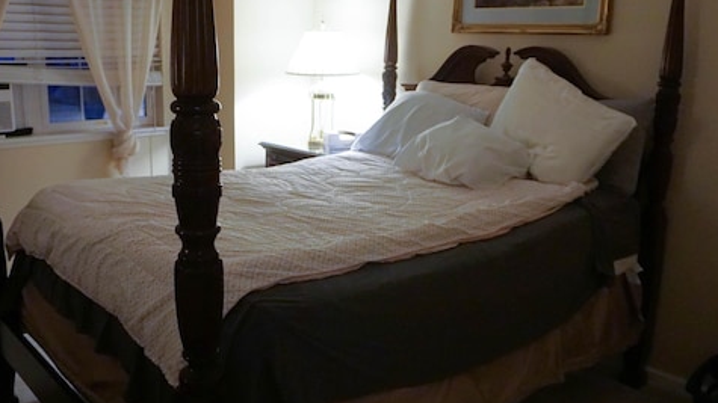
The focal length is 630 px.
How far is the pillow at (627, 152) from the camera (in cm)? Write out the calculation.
Opposite edges: (633, 98), (628, 195)
True span: about 38.1 cm
Span in pixels = sqrt((633 - 628)^2 + (195 - 98)^2) = 97 px
Distance = focal length * true span / span in pixels = 630 * 38.1 / 97 = 247.5 cm
